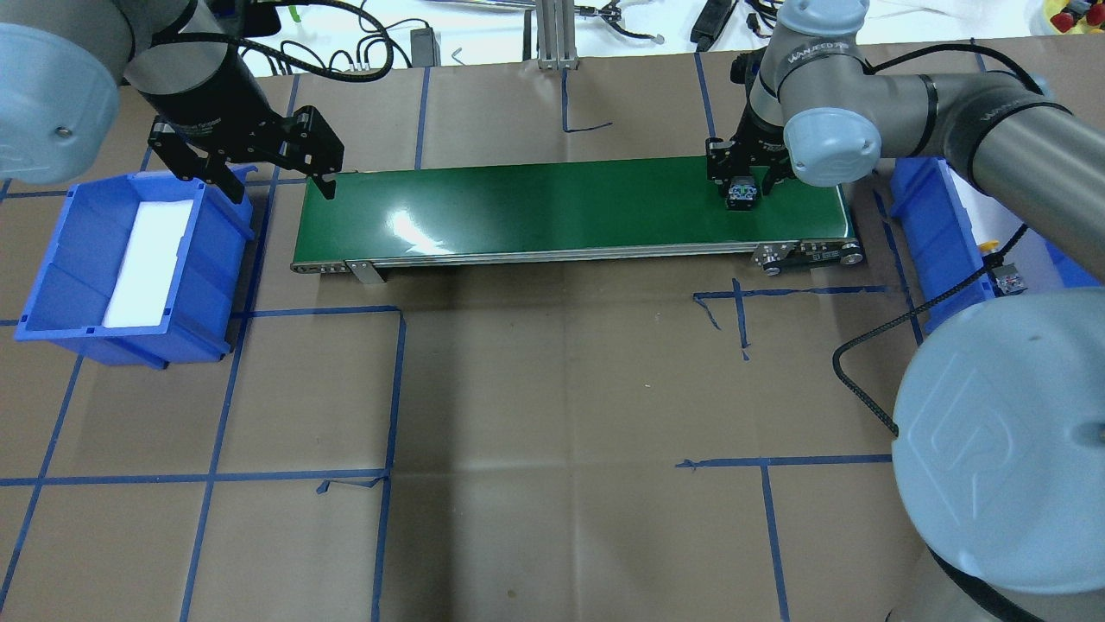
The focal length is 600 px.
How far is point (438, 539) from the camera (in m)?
0.760
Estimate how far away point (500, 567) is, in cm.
74.2
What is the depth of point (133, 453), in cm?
82.8
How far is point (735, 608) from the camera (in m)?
0.712
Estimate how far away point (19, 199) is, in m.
1.031
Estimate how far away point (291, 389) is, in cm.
85.5
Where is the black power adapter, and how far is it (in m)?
(426, 49), 1.208 m
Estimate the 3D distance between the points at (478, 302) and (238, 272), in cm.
37.6
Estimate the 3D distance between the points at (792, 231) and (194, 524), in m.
0.886
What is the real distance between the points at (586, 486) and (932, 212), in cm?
59.5
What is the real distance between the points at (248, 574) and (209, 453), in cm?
17.8
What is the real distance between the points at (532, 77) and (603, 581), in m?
0.820
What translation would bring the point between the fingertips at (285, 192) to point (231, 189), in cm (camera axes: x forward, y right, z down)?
-1.5, -4.4, 0.1
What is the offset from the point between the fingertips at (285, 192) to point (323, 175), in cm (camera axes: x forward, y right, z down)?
-3.4, 5.0, -0.9
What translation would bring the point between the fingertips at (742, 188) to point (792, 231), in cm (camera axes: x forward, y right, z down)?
-2.6, 6.1, 6.5
